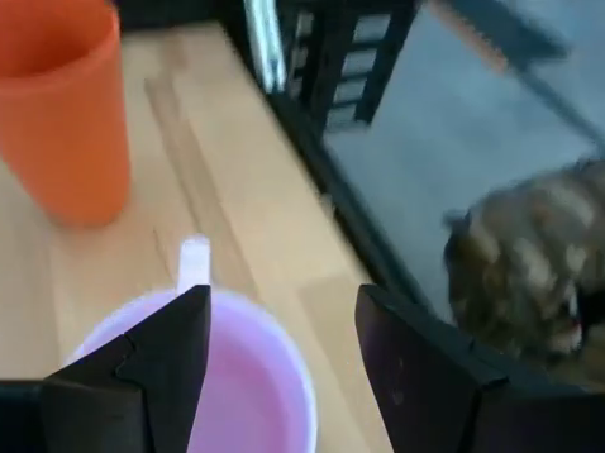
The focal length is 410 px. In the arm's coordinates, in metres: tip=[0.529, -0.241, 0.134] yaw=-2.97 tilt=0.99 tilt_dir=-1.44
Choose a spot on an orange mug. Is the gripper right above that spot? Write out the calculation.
Orange mug: pixel (22, 56)
Where the gripper would land: (262, 389)
Offset right in the picture: about -0.137 m
Offset up in the picture: about 0.167 m
Picture right, in the arm's axes = (cos(yaw), sin(yaw)) = (cos(-2.97), sin(-2.97)) = (-0.985, -0.171)
Picture up, in the arm's axes = (-sin(yaw), cos(yaw)) = (0.171, -0.985)
Move = offset right * picture right + offset up * picture up = -0.137 * (-0.985, -0.171) + 0.167 * (0.171, -0.985) = (0.164, -0.141) m
Goal = tip + move = (0.529, -0.241) + (0.164, -0.141) = (0.693, -0.382) m
Length of the move = sqrt(0.164^2 + (-0.141)^2) = 0.216 m
Lined up (within 0.02 m)? 0.216 >= 0.02, so no
